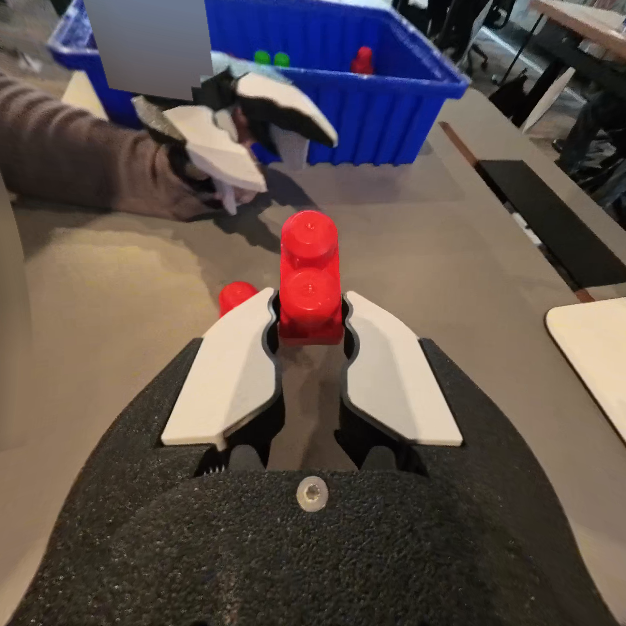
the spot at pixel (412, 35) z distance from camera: 0.384 metres.
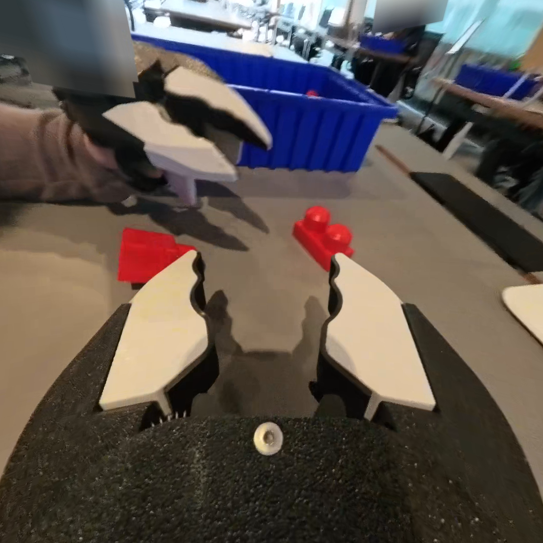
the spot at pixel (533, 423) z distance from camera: 0.182 metres.
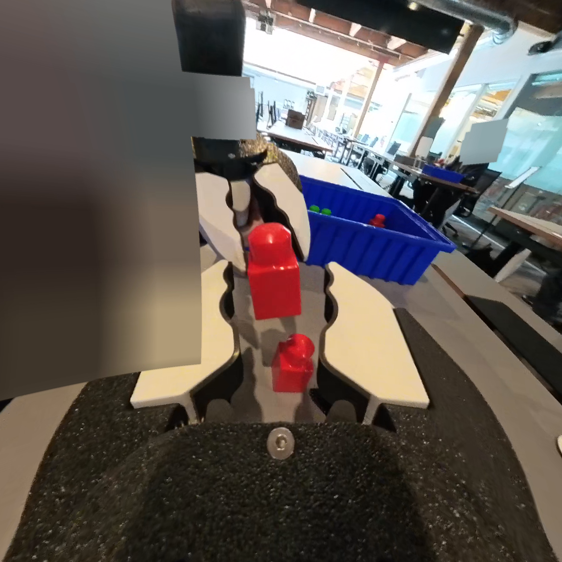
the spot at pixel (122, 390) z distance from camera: 0.062 metres.
